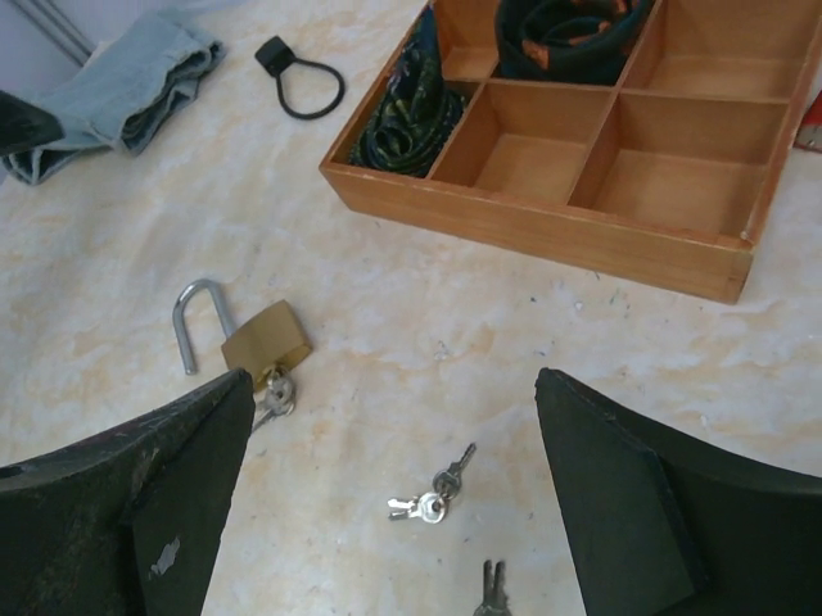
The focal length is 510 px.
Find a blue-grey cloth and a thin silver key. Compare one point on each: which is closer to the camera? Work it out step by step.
Blue-grey cloth: pixel (147, 76), depth ~ 54.1 cm
Thin silver key: pixel (446, 481), depth ~ 26.3 cm
Comparison: 26.3 < 54.1
Closer to the camera: thin silver key
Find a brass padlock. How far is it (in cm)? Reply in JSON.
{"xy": [272, 340], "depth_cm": 33.0}
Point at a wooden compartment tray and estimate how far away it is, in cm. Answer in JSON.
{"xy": [644, 179], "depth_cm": 29.7}
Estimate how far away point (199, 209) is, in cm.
45.4
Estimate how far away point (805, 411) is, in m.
0.220
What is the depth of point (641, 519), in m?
0.086
